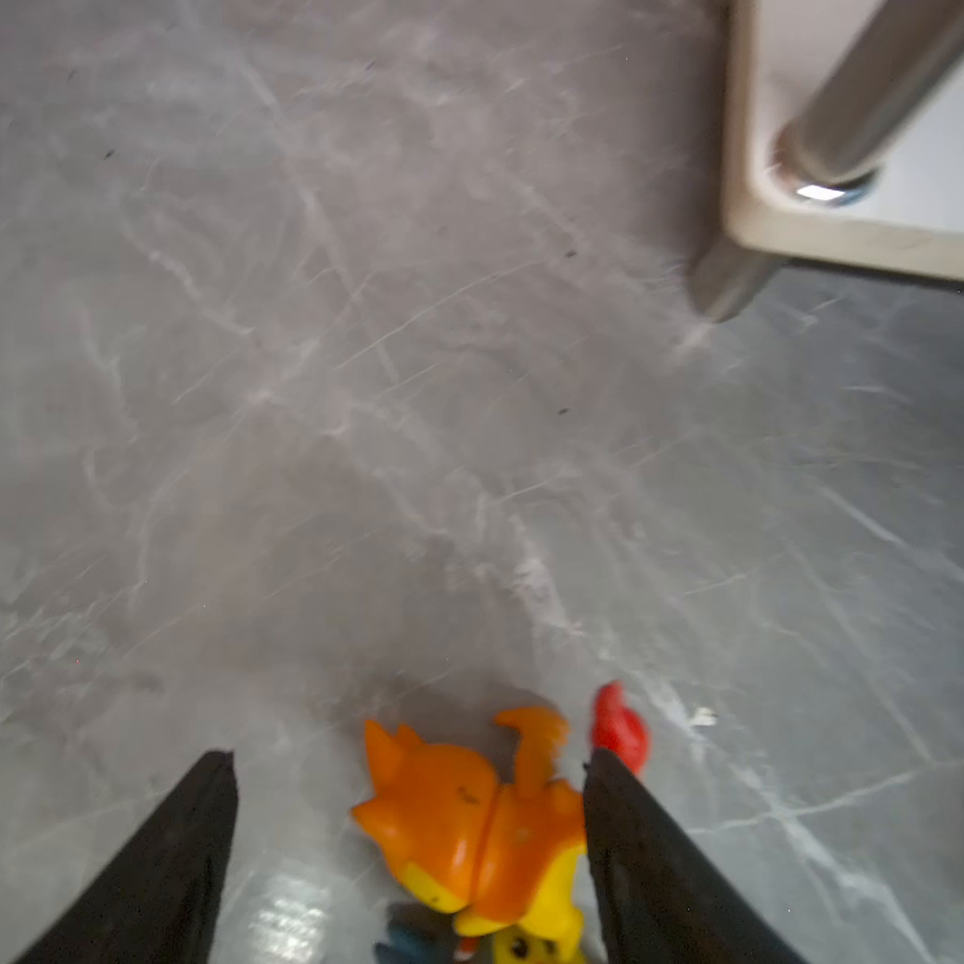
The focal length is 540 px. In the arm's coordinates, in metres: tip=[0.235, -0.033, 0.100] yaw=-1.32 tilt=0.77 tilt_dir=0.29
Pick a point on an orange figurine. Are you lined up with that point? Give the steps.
Orange figurine: pixel (459, 818)
Where the gripper would land if lowered straight down: (414, 719)
Offset right in the picture ~ 0.012 m
Offset up in the picture ~ -0.020 m
Picture right, in the arm's axes = (cos(yaw), sin(yaw)) = (cos(-1.32), sin(-1.32)) = (0.248, -0.969)
Picture up, in the arm's axes = (-sin(yaw), cos(yaw)) = (0.969, 0.248)
Move = offset right * picture right + offset up * picture up = 0.012 * (0.248, -0.969) + (-0.020) * (0.969, 0.248) = (-0.016, -0.017) m
Goal = tip + move = (0.235, -0.033) + (-0.016, -0.017) = (0.219, -0.050) m
Distance to move = sqrt((-0.016)**2 + (-0.017)**2) = 0.023 m
Lined up (within 0.02 m)? 0.023 >= 0.02, so no
